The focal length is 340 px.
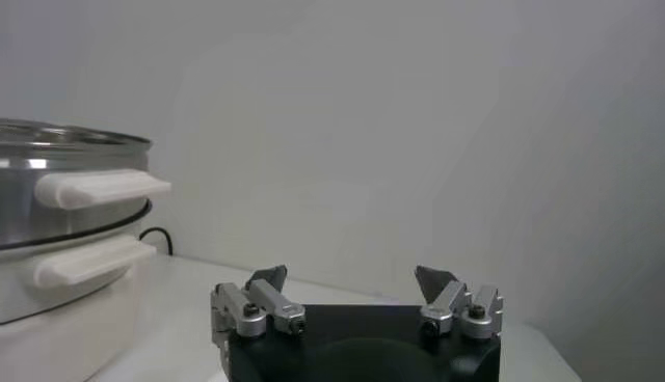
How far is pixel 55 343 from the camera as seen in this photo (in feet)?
0.874

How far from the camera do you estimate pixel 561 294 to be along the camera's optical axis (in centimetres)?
51.8

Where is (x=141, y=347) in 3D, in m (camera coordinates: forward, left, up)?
(0.374, 0.216, -0.172)

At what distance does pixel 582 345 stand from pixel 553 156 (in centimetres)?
30.0

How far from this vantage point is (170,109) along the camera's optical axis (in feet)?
1.934

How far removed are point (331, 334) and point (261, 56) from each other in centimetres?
50.8

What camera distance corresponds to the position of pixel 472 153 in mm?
509

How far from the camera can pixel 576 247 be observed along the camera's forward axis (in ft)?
1.650

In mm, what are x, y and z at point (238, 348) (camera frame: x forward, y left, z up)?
(131, 38, -60)

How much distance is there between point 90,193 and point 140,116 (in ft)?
1.420

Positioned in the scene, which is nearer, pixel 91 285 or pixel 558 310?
pixel 91 285

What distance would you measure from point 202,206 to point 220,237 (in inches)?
2.55

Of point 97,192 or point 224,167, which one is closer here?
point 97,192

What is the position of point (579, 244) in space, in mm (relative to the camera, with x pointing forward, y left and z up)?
(501, -361, -77)

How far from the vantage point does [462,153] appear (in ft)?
1.678

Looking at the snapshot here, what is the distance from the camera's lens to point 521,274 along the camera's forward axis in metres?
0.523

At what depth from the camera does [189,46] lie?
0.567 m

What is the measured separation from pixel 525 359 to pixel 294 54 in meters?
0.549

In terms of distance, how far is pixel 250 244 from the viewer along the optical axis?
0.600 metres

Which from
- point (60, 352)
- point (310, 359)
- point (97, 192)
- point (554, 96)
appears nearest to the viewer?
point (310, 359)

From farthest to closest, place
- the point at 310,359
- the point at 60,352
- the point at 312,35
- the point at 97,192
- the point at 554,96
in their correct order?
1. the point at 312,35
2. the point at 554,96
3. the point at 60,352
4. the point at 97,192
5. the point at 310,359

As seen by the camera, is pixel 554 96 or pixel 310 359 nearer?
pixel 310 359

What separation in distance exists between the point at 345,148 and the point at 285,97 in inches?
5.10
